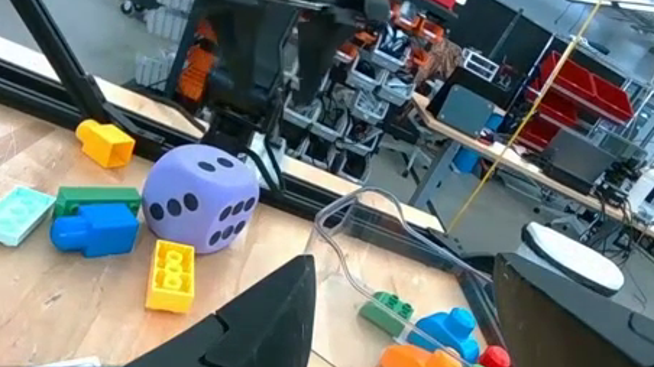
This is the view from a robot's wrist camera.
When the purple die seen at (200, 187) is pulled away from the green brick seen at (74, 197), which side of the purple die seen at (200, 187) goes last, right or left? left
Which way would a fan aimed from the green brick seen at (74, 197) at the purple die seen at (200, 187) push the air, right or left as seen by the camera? right
